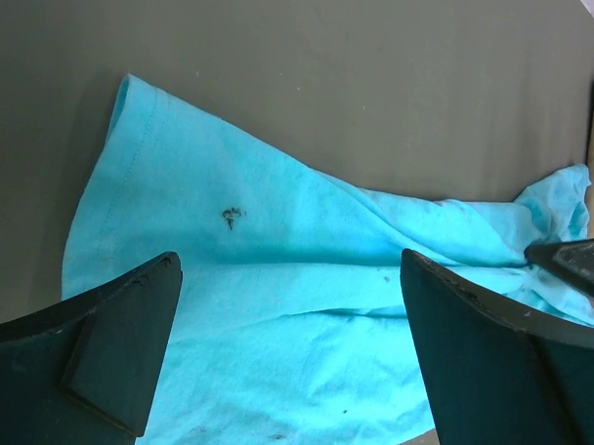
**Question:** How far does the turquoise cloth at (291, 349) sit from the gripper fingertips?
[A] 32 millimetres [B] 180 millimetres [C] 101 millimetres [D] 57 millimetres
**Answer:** [C]

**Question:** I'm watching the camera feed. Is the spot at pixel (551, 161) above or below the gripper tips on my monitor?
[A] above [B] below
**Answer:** [A]

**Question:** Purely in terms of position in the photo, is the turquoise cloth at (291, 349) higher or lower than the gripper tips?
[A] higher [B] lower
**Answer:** [B]

